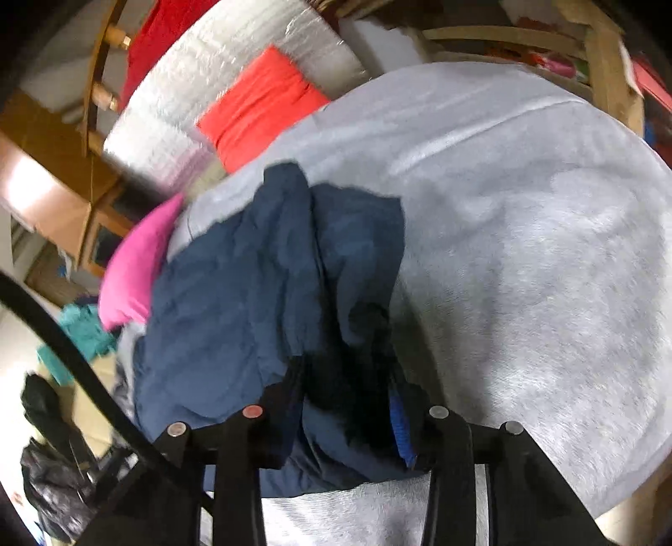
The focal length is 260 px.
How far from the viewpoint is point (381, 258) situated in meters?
0.146

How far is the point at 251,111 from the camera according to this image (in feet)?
1.998

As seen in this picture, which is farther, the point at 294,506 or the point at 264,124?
the point at 264,124

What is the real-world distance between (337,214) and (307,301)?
2.73 inches

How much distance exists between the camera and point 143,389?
22.5 centimetres

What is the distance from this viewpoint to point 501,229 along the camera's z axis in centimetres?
14.1

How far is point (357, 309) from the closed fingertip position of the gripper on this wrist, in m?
0.030

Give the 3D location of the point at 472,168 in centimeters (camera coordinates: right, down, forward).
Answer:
(11.2, -10.7, 17.8)

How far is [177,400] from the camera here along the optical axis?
18.3cm

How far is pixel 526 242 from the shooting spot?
126 millimetres

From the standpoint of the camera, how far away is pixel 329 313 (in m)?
0.134

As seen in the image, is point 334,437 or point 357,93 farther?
point 357,93

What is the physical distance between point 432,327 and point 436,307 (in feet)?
0.044

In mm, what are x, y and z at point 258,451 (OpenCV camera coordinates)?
(-26, 50, 69)

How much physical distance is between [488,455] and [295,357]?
9.2 centimetres

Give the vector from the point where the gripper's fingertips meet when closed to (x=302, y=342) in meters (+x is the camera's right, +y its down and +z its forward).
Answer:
(-0.021, -0.012, 0.001)

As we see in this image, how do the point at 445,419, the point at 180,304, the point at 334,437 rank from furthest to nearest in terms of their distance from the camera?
the point at 180,304, the point at 334,437, the point at 445,419

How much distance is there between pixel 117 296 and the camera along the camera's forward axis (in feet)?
1.619

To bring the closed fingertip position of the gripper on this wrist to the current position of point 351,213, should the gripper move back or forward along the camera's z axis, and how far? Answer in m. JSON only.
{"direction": "forward", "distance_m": 0.040}

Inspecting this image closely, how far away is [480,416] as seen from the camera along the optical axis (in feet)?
0.346

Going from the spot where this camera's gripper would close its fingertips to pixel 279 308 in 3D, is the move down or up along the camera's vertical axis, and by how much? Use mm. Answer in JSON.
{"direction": "up", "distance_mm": 29}

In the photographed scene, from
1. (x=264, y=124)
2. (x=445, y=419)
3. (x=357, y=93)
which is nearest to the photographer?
(x=445, y=419)

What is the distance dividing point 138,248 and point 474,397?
2.468 feet

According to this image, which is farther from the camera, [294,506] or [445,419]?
[294,506]

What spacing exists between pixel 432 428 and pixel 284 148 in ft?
1.815

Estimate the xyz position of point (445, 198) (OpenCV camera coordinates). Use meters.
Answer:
(0.084, -0.077, 0.183)

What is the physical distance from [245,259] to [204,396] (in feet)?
0.382
